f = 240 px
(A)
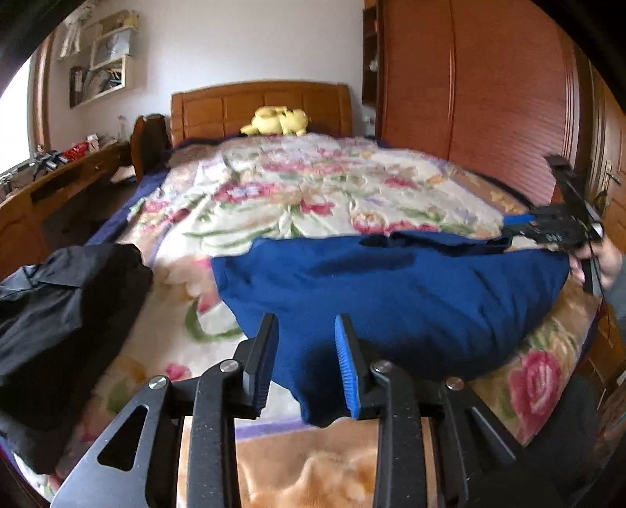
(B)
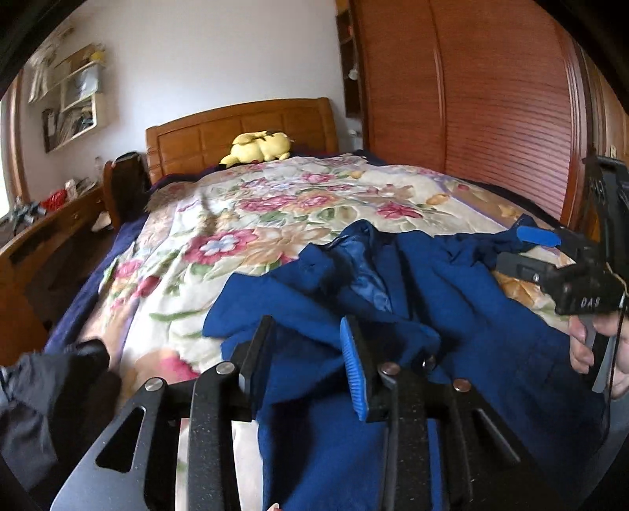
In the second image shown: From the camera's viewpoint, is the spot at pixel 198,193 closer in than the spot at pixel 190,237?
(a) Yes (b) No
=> b
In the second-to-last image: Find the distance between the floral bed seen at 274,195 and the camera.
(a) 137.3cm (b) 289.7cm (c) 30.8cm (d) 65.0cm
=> d
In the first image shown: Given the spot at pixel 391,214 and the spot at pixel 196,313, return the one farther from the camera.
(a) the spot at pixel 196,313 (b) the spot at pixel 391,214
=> b
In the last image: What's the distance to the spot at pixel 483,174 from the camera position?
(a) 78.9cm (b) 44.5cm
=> a
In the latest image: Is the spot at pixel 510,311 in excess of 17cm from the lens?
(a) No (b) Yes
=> b
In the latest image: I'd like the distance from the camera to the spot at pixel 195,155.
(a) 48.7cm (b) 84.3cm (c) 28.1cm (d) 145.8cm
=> d
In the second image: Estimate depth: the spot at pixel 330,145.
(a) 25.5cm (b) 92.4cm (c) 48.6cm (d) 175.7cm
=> d
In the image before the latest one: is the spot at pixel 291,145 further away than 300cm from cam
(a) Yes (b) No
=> b
